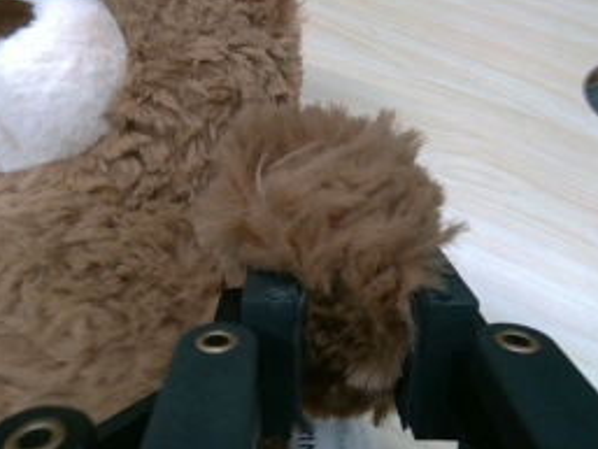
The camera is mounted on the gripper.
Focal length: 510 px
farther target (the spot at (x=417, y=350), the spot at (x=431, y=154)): The spot at (x=431, y=154)
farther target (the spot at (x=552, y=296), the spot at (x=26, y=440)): The spot at (x=552, y=296)
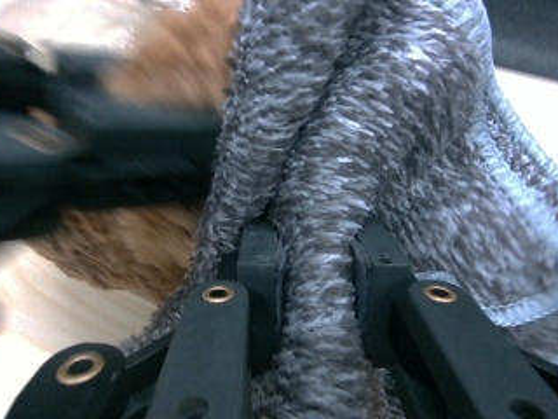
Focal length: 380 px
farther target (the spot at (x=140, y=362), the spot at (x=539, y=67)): The spot at (x=539, y=67)
